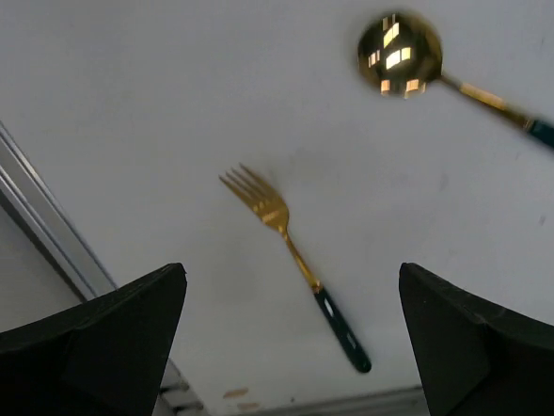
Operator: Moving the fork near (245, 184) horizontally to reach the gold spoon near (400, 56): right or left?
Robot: right
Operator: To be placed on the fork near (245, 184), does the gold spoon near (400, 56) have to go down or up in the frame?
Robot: down
